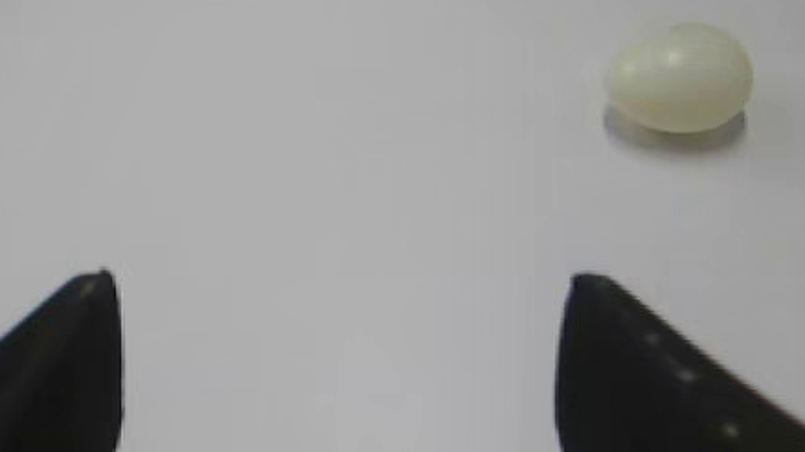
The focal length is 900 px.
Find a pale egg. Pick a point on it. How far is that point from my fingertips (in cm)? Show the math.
Where the fingertips would meet: at (336, 365), depth: about 12.0 cm
Pale egg: at (677, 79), depth: about 34.8 cm
Ahead = object depth - fingertip depth = 34.8 - 12.0 = 22.8 cm
Right of the fingertips: about 13.6 cm
Down from the fingertips: about -4.3 cm
Distance = sqrt(ahead^2 + right^2 + down^2) = sqrt(22.8^2 + 13.6^2 + (-4.3)^2) = 26.9 cm
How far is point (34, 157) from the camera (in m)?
0.40
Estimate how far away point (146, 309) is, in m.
0.35
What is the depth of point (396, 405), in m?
0.32
